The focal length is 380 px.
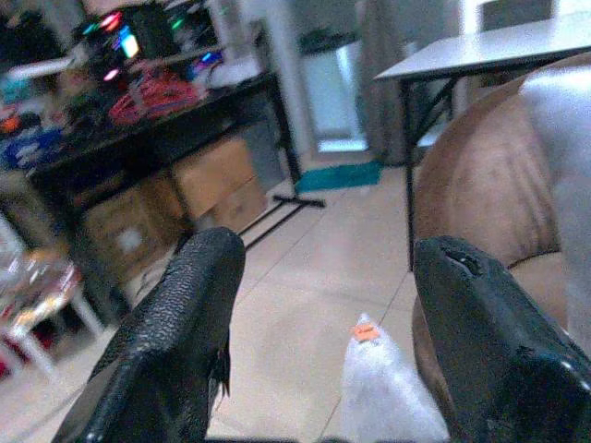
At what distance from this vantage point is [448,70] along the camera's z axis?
95.1cm

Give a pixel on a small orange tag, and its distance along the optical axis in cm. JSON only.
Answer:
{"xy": [365, 329], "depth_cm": 70.7}

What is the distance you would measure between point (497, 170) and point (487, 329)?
73.7 centimetres

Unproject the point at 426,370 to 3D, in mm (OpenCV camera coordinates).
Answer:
(211, 254, 635)

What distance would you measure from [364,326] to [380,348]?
6.0cm

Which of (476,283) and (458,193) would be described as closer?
(476,283)

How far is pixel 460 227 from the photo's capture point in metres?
0.70

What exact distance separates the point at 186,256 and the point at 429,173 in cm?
70.0

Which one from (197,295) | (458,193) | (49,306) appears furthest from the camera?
(49,306)

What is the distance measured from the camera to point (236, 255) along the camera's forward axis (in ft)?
0.33

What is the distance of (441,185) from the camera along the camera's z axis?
70.2 centimetres

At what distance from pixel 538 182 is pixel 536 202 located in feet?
0.13

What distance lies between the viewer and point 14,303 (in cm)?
119.8

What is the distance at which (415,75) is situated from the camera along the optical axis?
39.09 inches

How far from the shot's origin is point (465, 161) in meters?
0.70

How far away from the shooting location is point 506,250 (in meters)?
0.74

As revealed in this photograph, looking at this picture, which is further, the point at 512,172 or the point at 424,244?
the point at 512,172

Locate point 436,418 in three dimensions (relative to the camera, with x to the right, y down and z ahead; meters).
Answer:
(0.196, 0.289, 0.545)
